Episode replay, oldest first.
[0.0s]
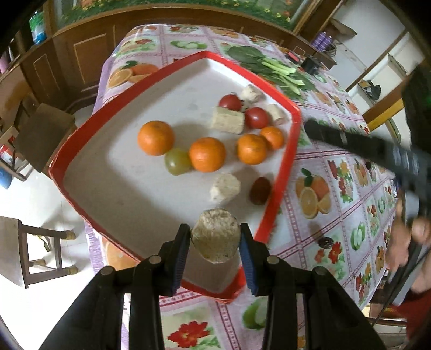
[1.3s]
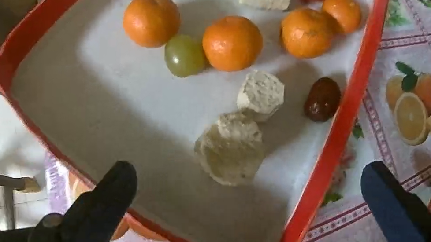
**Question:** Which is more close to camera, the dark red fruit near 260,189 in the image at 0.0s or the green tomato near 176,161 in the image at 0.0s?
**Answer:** green tomato

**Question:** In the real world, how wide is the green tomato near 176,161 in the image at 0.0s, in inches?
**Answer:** 0.9

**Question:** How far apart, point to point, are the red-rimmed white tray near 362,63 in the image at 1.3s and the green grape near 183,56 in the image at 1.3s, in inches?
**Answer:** 4.8

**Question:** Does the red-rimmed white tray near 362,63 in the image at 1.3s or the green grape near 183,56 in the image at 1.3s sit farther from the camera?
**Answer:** red-rimmed white tray

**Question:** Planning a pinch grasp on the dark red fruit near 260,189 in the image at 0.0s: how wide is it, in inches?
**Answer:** 0.9

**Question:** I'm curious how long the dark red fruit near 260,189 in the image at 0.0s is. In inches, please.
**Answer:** 1.3

